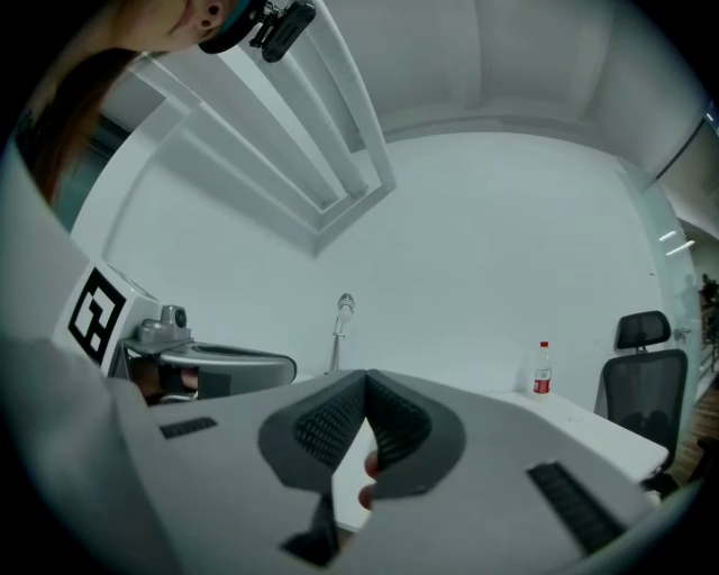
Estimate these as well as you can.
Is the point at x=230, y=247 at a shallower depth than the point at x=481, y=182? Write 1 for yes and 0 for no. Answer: 1
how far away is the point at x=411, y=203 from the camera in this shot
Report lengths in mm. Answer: From the viewpoint of this photo, the point at x=411, y=203 is 887 millimeters away.
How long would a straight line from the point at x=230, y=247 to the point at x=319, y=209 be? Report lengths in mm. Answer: The estimated distance from the point at x=319, y=209 to the point at x=230, y=247 is 696 millimeters.
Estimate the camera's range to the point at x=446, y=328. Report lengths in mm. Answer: Seen from the camera, the point at x=446, y=328 lies at a depth of 686 millimeters.
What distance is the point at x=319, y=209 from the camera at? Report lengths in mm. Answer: From the viewpoint of this photo, the point at x=319, y=209 is 1115 millimeters away.
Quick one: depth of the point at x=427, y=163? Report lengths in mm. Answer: Relative to the camera, the point at x=427, y=163 sits at a depth of 910 millimeters.
